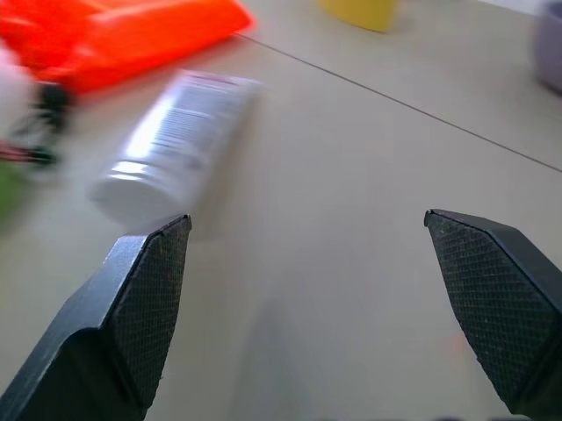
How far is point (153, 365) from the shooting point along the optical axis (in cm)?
7.0

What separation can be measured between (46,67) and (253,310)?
0.225m

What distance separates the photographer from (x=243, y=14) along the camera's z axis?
32.9cm

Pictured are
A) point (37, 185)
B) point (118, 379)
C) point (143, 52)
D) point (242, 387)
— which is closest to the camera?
point (118, 379)

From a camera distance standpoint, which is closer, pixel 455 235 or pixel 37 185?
pixel 455 235

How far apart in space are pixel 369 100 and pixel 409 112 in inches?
1.37

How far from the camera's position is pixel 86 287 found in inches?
2.46

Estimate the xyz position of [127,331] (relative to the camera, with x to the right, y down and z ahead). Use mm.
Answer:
(-26, 21, 60)

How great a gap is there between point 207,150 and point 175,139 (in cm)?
1.7

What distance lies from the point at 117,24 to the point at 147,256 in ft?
0.843

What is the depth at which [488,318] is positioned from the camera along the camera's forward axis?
7.2cm

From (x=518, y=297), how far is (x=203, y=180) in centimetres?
13.8

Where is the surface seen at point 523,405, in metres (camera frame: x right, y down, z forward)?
(0.045, 0.036, 0.063)

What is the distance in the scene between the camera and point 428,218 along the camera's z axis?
10.2cm

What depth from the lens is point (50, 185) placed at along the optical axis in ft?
0.606

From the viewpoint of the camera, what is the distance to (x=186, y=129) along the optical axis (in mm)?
185

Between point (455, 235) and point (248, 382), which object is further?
point (248, 382)

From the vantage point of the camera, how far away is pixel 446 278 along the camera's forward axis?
0.091m

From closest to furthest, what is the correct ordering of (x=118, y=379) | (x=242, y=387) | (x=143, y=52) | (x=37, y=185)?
1. (x=118, y=379)
2. (x=242, y=387)
3. (x=37, y=185)
4. (x=143, y=52)

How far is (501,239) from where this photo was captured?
0.233ft

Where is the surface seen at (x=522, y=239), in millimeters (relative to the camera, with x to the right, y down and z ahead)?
(51, 6, 71)

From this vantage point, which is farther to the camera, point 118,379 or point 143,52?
point 143,52

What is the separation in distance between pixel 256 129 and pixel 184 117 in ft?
0.198
